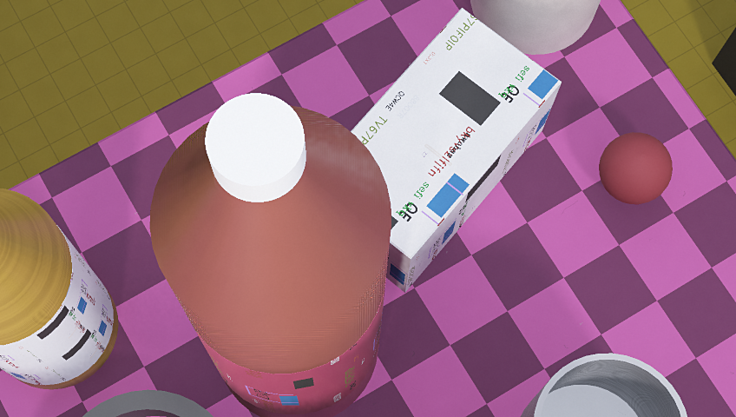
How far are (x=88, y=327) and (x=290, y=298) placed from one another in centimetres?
21.9

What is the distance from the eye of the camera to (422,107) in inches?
25.09

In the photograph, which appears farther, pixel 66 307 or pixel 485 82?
pixel 485 82

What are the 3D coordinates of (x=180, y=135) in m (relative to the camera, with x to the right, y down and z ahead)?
(-0.107, -0.042, 0.707)

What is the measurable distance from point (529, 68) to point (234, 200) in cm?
29.4

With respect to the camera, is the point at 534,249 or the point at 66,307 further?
the point at 534,249

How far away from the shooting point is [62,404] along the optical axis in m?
0.66

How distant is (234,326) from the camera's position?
435 mm

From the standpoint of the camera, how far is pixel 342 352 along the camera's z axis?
509mm

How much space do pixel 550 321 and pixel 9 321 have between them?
293 mm

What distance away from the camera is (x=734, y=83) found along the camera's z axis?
4.640 ft

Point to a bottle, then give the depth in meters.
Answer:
(278, 253), 0.408 meters

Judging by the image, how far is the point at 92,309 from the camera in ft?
1.99

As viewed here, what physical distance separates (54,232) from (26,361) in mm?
80

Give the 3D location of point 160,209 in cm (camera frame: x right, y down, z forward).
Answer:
(-7.4, 0.0, 44.0)

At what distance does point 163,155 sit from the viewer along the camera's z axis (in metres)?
0.70

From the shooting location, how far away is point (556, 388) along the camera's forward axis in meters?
0.66

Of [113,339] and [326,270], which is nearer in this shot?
[326,270]
